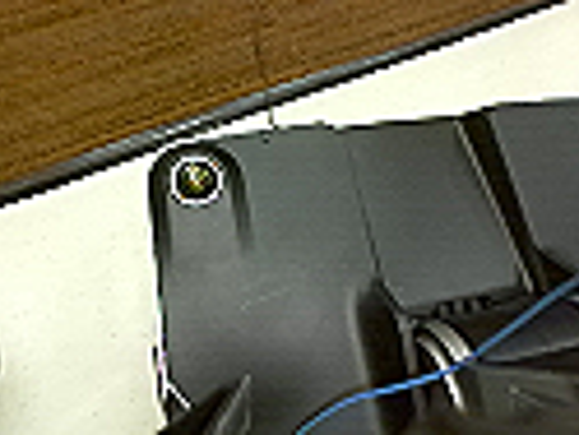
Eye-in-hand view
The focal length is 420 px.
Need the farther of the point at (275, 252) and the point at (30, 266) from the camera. Looks like the point at (30, 266).
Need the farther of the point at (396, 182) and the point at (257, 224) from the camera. Looks like the point at (396, 182).
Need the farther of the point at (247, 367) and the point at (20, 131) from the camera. Looks like the point at (20, 131).
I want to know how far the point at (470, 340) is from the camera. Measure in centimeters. Maybe 34.1 cm.
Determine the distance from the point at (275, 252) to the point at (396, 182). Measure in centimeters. Around 18.1 cm.
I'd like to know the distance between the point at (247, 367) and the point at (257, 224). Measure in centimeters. Looks like 14.3 cm.
